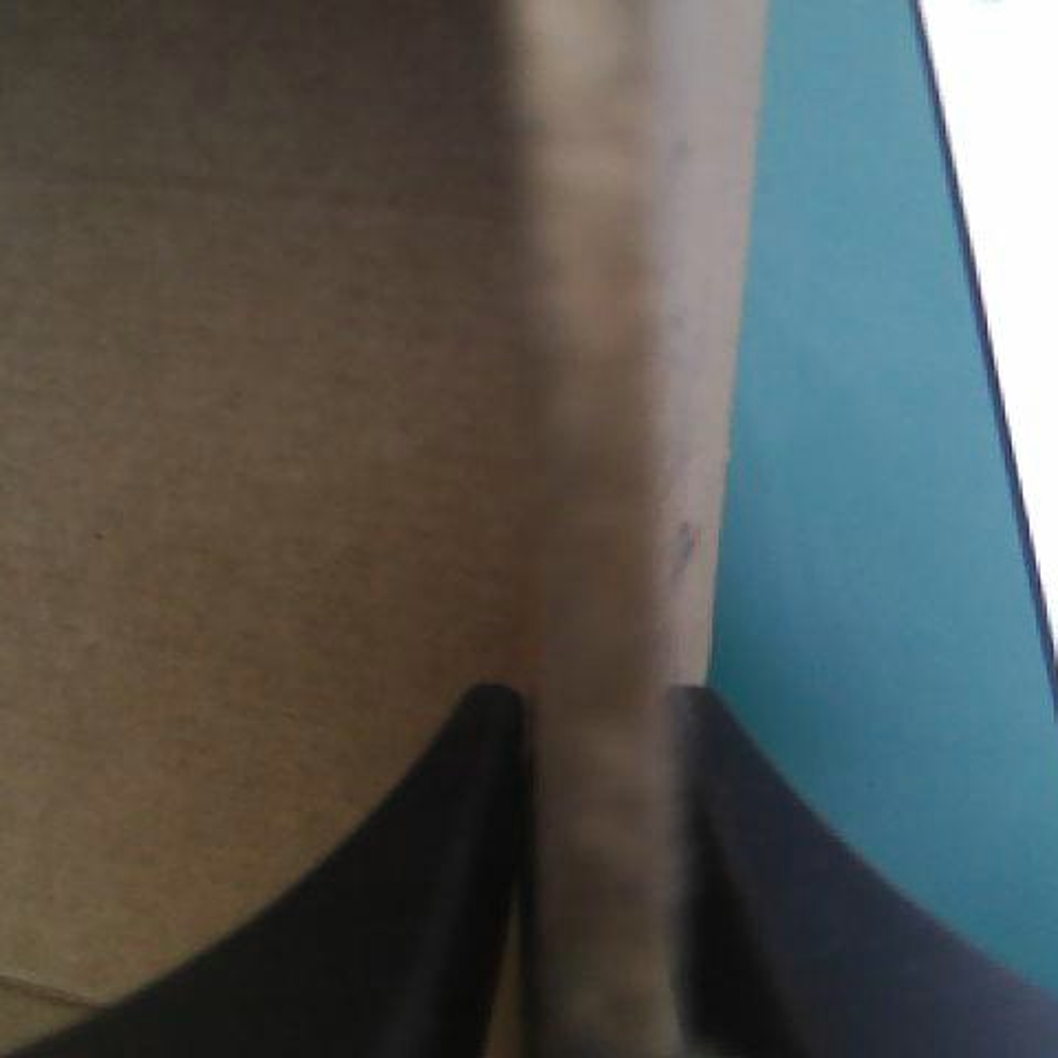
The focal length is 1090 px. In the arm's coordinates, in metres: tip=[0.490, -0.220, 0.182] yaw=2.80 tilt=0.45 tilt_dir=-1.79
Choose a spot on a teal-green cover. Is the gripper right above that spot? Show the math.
Teal-green cover: pixel (843, 541)
Where the gripper would land: (614, 675)
Error right in the picture ≈ 0.047 m
Error up in the picture ≈ 0.029 m
Picture right, in the arm's axes = (cos(yaw), sin(yaw)) = (cos(2.80), sin(2.80)) = (-0.942, 0.335)
Picture up, in the arm's axes = (-sin(yaw), cos(yaw)) = (-0.335, -0.942)
Move = error right × picture right + error up × picture up = 0.047 × (-0.942, 0.335) + 0.029 × (-0.335, -0.942) = (-0.054, -0.012) m
New position = tip + move = (0.490, -0.220) + (-0.054, -0.012) = (0.436, -0.232) m
Length of the move = √((-0.054)² + (-0.012)²) = 0.055 m
Lined up (within 0.02 m)? 0.055 ≥ 0.02, so no
